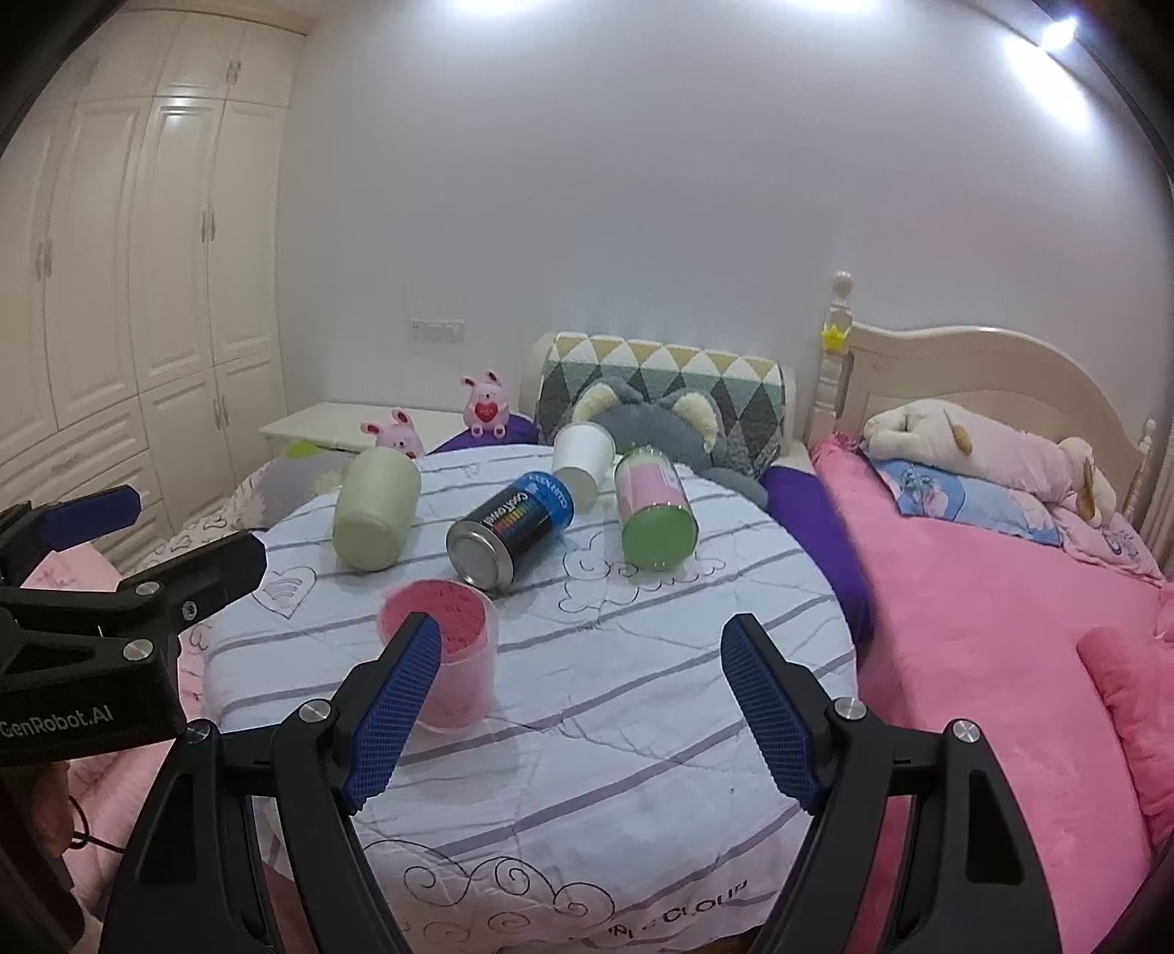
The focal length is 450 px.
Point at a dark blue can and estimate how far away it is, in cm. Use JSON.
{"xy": [519, 521], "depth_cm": 34.6}
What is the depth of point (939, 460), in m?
0.87
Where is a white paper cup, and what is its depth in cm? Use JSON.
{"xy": [585, 448], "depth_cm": 48.5}
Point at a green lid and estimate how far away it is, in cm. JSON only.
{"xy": [658, 534], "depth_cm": 36.8}
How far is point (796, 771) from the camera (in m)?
0.07
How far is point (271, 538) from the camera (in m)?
0.38
